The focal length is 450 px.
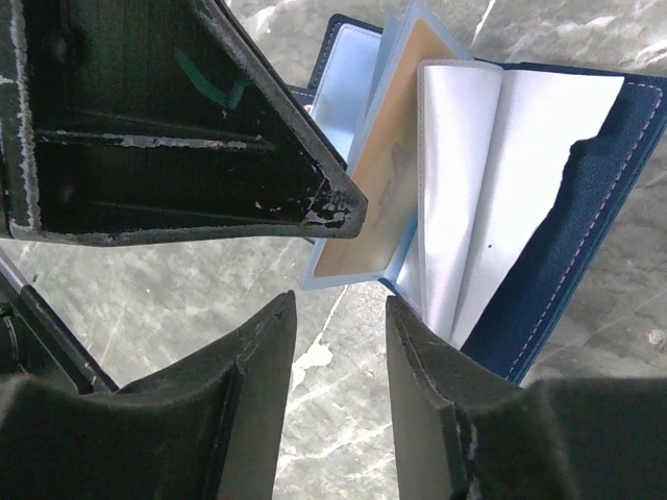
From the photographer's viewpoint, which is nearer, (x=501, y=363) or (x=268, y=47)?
(x=501, y=363)

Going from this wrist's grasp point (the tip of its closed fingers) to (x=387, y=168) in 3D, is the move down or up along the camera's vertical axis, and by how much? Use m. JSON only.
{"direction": "up", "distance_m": 0.047}

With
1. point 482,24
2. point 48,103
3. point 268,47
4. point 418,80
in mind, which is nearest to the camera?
point 48,103

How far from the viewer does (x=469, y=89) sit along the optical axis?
0.144 metres

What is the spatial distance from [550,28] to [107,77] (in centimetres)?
15.5

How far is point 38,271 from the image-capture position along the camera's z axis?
377 millimetres

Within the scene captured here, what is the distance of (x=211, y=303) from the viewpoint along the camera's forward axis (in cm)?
27.2

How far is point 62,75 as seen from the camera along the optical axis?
0.092 metres

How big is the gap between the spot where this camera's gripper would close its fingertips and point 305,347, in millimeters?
94

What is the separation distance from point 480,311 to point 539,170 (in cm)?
5.0

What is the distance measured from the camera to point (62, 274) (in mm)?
357

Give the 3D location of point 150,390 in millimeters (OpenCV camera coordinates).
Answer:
(-28, 22, 71)

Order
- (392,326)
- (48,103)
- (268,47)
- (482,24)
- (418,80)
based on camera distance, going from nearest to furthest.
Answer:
(48,103)
(392,326)
(418,80)
(482,24)
(268,47)

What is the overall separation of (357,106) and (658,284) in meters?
0.137

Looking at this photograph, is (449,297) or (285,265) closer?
(449,297)

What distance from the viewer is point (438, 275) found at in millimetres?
156

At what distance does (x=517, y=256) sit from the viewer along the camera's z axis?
0.144 m

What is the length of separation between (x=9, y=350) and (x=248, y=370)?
14.40 inches

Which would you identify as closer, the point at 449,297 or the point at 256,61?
the point at 256,61

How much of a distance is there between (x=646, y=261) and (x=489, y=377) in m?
0.115

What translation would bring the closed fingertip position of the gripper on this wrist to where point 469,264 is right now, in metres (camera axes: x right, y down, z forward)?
(0.046, -0.013, 0.006)

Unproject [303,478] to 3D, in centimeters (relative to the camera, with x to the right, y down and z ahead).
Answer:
(-1.6, 12.2, 24.2)

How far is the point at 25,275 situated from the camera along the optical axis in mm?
387

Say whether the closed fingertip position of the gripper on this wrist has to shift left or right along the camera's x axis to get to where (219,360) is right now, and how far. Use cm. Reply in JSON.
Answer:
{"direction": "left", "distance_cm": 2.4}

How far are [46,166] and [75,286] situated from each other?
0.957ft

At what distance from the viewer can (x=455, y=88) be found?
0.142 m

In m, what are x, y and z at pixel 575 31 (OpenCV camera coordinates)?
(0.090, -0.081, 0.162)
